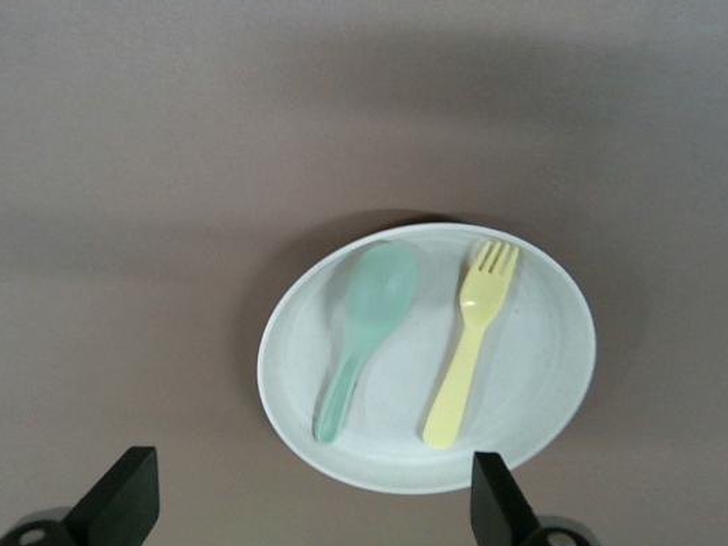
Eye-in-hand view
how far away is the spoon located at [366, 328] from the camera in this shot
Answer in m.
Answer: 0.299 m
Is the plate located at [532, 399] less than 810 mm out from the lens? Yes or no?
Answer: Yes
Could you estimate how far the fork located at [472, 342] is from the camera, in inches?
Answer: 12.6 in
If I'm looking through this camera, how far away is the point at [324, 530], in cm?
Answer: 41.5 cm
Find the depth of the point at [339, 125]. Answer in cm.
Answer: 26.9 cm
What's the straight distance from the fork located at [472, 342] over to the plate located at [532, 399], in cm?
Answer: 6.6 cm
